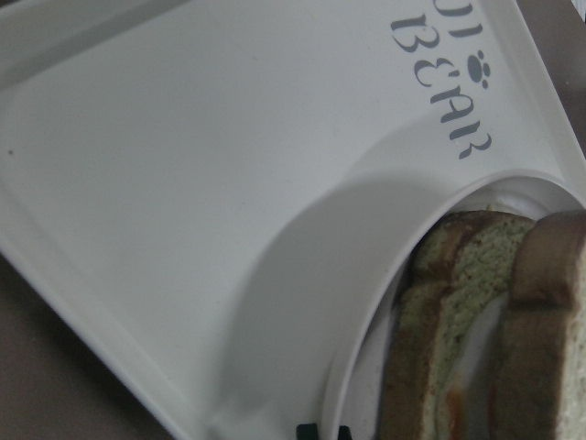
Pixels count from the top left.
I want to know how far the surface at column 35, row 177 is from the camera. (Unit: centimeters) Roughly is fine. 13
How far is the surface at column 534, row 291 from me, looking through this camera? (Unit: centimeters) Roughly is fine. 14
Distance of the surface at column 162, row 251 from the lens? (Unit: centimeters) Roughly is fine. 14
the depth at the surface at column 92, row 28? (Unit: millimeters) 137
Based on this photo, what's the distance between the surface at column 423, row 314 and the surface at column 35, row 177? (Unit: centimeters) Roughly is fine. 14
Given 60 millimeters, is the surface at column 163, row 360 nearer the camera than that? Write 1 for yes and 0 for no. 0
